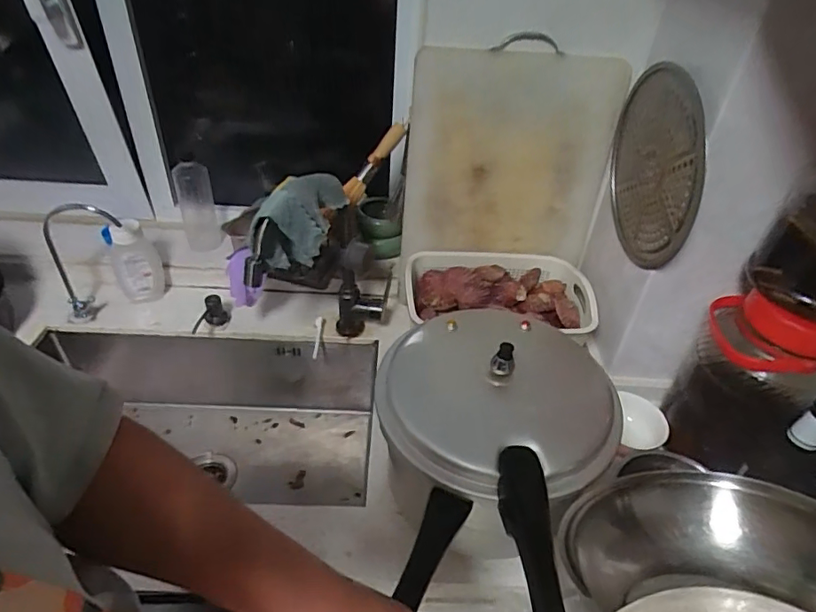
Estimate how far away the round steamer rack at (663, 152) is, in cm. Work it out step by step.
Edges: (657, 62), (657, 269)
Actual size ≈ 30.4 cm
Apparent size = 269 − 62 = 207 px
Focal length ≈ 530 px
Depth = focal length × actual size / apparent size = 530 × 30.4 / 207 = 77.8 cm
